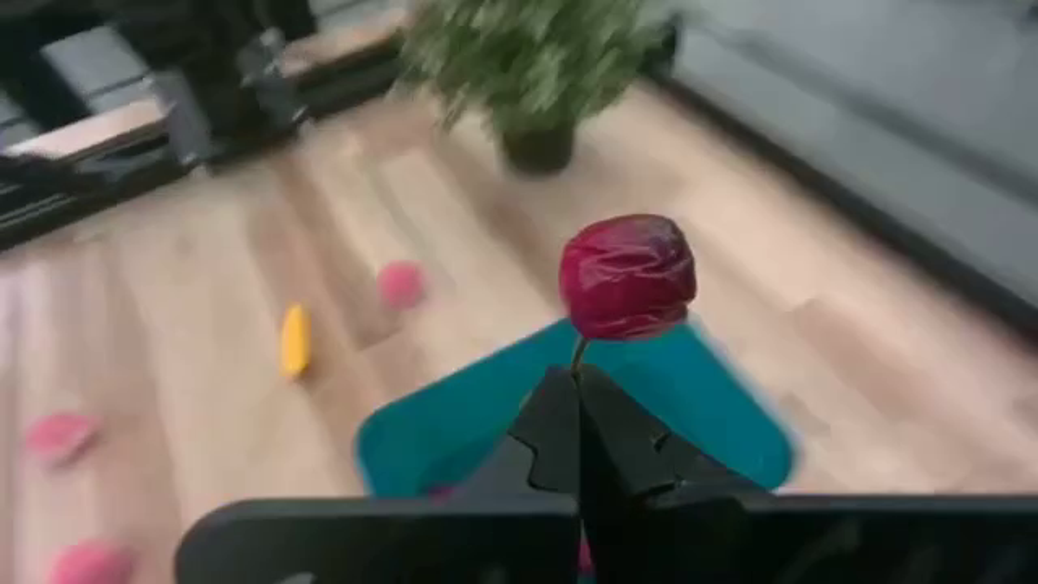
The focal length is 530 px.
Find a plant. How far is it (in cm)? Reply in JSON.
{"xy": [536, 59], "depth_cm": 32.2}
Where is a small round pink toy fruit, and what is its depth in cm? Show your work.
Position in the image: (401, 283)
Edge pixels: (400, 261), (400, 309)
Apparent size = 309 − 261 = 48 px
True size ≈ 3.5 cm
Depth = focal length × true size / apparent size = 530 × 3.5 / 48 = 38.6 cm
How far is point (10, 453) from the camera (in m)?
0.35
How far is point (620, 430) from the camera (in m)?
0.07
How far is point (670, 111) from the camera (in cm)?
50.7
